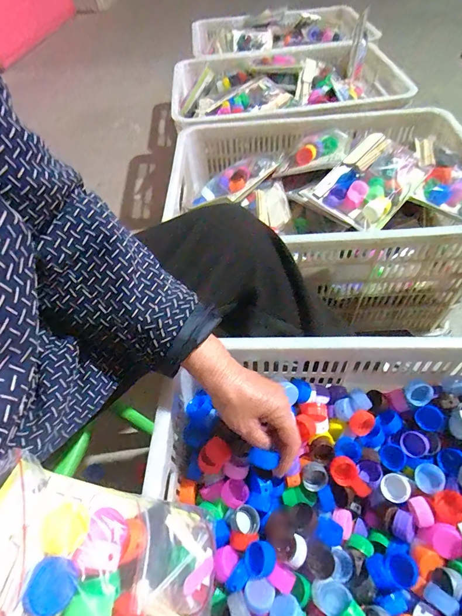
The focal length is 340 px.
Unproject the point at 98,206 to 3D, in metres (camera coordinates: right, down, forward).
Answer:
(-0.129, -0.100, 0.334)

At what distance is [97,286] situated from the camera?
32.0 centimetres

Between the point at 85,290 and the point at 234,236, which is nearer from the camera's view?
the point at 85,290

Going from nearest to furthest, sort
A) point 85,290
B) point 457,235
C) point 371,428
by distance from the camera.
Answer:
point 85,290 < point 371,428 < point 457,235

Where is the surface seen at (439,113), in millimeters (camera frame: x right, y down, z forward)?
(445, -415, 729)

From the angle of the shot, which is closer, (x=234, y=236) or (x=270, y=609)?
(x=270, y=609)

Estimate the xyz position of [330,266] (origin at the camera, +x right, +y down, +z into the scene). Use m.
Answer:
(0.174, -0.073, 0.598)

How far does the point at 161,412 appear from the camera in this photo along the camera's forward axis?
391 mm

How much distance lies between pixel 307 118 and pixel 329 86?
19.5cm

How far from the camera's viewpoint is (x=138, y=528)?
28.4cm

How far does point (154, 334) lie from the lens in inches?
12.95

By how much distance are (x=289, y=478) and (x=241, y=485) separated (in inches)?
2.44

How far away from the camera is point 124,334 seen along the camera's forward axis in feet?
1.095

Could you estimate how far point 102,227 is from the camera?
0.322 meters

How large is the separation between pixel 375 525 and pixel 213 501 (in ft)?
0.697

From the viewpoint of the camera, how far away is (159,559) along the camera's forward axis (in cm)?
29.0

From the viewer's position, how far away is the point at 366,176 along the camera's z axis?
0.582 m

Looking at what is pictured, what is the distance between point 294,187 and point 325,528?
1.845 ft

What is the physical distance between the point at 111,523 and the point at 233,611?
0.171 metres

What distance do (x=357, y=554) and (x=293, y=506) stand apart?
0.288 ft

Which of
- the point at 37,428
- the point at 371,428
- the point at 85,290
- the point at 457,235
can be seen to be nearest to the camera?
the point at 37,428

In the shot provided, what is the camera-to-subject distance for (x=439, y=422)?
444 millimetres

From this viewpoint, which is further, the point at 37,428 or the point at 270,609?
the point at 270,609
